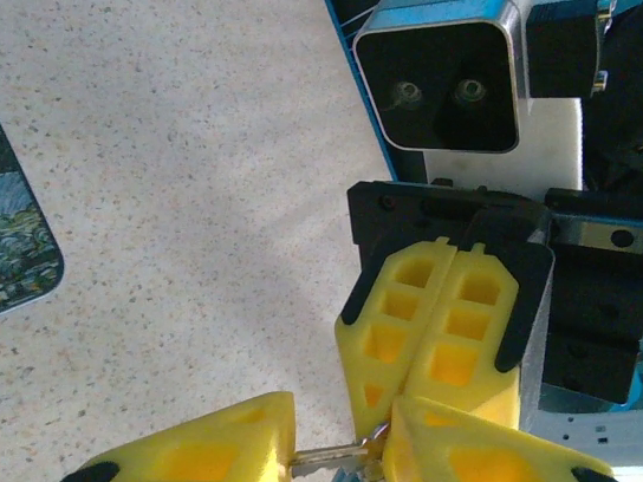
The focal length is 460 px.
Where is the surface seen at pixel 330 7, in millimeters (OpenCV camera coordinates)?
(13, -340, 673)

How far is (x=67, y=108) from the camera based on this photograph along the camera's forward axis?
28.8cm

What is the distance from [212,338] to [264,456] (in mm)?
282

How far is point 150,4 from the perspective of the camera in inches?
14.53

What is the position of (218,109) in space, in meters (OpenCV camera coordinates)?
(-0.089, -0.114, 0.404)

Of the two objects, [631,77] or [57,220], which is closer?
[631,77]

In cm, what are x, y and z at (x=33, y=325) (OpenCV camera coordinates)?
(-14.9, 4.4, 24.1)

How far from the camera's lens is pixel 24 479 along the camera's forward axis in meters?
0.220

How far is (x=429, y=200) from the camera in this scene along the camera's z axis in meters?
0.154

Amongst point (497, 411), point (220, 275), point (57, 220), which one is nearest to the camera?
point (497, 411)

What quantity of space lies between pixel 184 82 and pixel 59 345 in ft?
0.751

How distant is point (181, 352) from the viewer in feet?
1.018

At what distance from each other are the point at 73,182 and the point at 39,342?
0.312ft

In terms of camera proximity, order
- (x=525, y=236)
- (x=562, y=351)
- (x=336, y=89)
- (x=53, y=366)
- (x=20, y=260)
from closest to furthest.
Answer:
(x=525, y=236), (x=562, y=351), (x=20, y=260), (x=53, y=366), (x=336, y=89)

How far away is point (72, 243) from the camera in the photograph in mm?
269

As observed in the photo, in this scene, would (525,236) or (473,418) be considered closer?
(473,418)

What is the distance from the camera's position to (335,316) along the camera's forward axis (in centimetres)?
47.5

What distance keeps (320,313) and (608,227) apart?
13.41 inches

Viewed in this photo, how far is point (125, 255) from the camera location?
11.61 inches

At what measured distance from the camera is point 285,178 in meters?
0.463

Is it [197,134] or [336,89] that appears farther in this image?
[336,89]

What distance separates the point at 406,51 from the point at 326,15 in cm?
59.1
